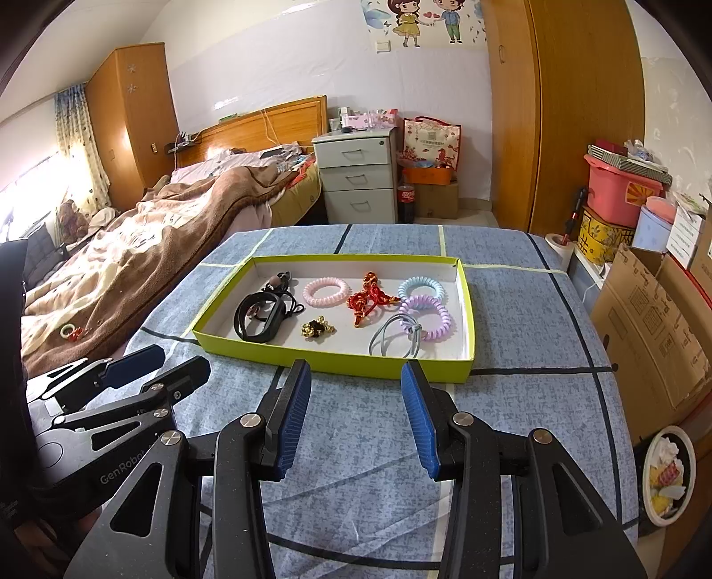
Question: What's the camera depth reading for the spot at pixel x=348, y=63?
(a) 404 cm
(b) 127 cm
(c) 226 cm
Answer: (b)

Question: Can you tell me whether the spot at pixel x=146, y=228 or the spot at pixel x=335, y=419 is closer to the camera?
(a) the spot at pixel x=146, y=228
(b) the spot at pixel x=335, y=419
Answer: (b)

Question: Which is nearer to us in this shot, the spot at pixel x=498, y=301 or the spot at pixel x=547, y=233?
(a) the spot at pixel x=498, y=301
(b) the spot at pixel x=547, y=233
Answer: (a)

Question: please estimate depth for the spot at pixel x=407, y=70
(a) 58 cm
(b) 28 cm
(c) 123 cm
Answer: (c)

